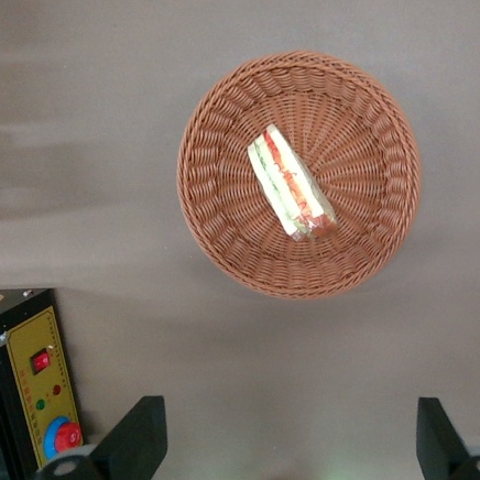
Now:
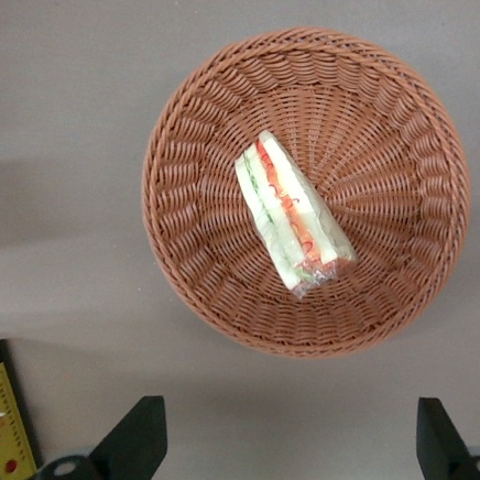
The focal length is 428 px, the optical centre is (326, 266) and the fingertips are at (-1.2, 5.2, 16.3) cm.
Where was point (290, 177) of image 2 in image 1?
[290, 158]
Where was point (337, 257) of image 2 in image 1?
[323, 213]
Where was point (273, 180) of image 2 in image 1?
[277, 159]
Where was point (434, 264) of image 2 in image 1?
[394, 227]
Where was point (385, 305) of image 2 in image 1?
[359, 259]
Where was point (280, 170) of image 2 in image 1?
[282, 152]
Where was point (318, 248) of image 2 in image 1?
[310, 206]
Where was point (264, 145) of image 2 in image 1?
[270, 135]
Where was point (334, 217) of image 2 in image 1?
[321, 190]
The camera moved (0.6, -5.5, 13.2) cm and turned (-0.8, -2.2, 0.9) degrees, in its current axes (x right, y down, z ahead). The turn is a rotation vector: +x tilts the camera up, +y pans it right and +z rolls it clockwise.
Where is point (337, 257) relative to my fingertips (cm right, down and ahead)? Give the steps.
Match in image 1: (323, 213)
Lens distortion: small
With the camera's turn undone = (323, 213) rotated by (0.8, 2.2, -0.9) degrees = (339, 207)
Disparity in y = 207 - 257 = -50 px
Pixels from centre = 207 - 266 = -59 px
Depth = (focal length × move down - pixels from centre × move ahead) / disparity = (428 × (-5.5) - (-59) × 13.2) / (-50) = (-2354 - (-778.8)) / (-50) = -1575.2 / (-50) = 31.5 cm
Right of the camera = (x - centre x) × depth / focal length = (337 - 326) × 31.5 / 428 = 0.8 cm
Down from the camera = (y - centre y) × depth / focal length = (257 - 266) × 31.5 / 428 = -0.7 cm
From the fingertips = (right, down, depth) - fingertips = (0.8, -0.7, 31.5) - (-1.2, 5.2, 16.3) = (2.0, -5.9, 15.2) cm
Between the fingers? no
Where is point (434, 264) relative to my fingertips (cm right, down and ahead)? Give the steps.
Match in image 1: (394, 227)
Lens distortion: small
With the camera's turn undone = (394, 227) rotated by (0.8, 2.2, -0.9) degrees = (410, 219)
Disparity in y = 219 - 264 = -45 px
Pixels from centre = 219 - 266 = -47 px
Depth = (focal length × move down - pixels from centre × move ahead) / disparity = (428 × (-5.5) - (-47) × 13.2) / (-45) = (-2354 - (-620.4)) / (-45) = -1733.6 / (-45) = 38.5 cm
Right of the camera = (x - centre x) × depth / focal length = (434 - 326) × 38.5 / 428 = 9.7 cm
Down from the camera = (y - centre y) × depth / focal length = (264 - 266) × 38.5 / 428 = -0.2 cm
From the fingertips = (right, down, depth) - fingertips = (9.7, -0.2, 38.5) - (-1.2, 5.2, 16.3) = (10.9, -5.4, 22.2) cm
Between the fingers? no
